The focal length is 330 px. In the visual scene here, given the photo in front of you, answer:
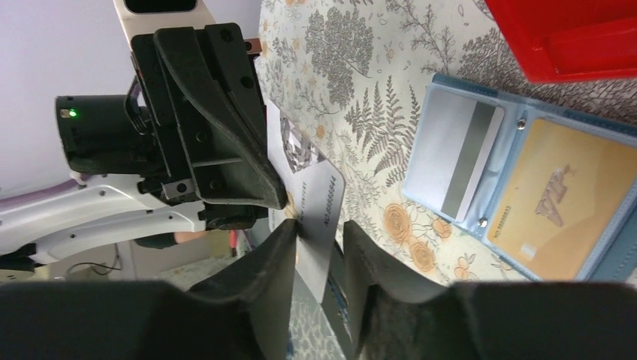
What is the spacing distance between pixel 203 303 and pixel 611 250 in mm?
198

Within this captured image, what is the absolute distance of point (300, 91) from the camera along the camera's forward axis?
47.0 cm

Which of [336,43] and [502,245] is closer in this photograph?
[502,245]

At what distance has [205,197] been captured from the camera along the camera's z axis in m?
0.191

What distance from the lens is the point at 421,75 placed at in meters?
0.267

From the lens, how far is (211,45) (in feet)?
0.611

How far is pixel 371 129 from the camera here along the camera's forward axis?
1.104 ft

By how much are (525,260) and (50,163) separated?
2.608ft

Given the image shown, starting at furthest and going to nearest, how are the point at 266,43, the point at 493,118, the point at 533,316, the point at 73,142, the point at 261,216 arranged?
the point at 266,43 → the point at 261,216 → the point at 73,142 → the point at 493,118 → the point at 533,316

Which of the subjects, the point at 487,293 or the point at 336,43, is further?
the point at 336,43

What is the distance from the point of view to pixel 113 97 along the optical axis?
246 millimetres

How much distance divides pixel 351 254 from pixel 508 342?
0.075 metres

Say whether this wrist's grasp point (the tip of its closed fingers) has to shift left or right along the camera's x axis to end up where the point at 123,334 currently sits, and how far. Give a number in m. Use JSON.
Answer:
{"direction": "left", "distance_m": 0.018}

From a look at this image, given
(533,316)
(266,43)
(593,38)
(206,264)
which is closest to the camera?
(533,316)

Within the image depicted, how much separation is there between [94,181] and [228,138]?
237 mm

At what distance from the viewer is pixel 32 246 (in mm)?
371

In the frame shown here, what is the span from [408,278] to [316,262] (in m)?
0.066

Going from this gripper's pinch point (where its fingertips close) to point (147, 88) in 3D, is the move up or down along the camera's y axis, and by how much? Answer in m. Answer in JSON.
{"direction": "up", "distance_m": 0.073}

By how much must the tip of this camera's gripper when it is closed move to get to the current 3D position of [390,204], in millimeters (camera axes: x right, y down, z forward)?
(70, 2, 175)

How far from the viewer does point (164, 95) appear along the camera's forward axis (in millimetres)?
188

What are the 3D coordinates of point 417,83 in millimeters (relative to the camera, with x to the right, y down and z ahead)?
(80, -84, 272)

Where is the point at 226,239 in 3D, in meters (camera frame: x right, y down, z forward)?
(-0.738, 0.434, 2.519)

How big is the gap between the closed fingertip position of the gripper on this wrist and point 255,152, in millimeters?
45

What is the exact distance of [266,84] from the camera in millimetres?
593

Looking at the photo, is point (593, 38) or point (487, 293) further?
point (593, 38)

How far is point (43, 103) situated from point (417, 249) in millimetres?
665

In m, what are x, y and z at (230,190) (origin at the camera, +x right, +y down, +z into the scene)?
(-0.054, 0.004, 0.191)
